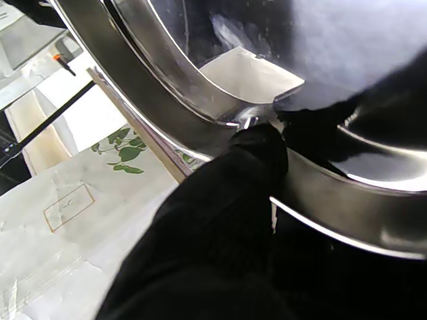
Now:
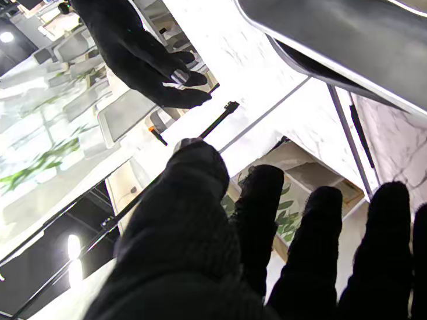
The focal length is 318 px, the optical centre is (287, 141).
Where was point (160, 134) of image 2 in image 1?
[67, 63]
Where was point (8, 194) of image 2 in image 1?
out of view
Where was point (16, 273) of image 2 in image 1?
out of view
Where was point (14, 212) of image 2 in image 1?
out of view
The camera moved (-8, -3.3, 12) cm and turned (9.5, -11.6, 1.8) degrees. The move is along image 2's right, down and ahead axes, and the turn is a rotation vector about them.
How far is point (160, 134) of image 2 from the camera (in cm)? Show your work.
Match in image 1: (67, 63)
Lens distortion: small
With the camera's turn undone = (67, 63) rotated by (-9.5, 11.6, -1.8) degrees = (154, 128)
Parallax in x = 154 - 160 = -6 px, too small to triangulate
Depth by eye ≈ 143.0 cm
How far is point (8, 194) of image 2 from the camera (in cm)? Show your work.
Match in image 1: out of view, so can't triangulate
Depth by eye ≈ 150.5 cm
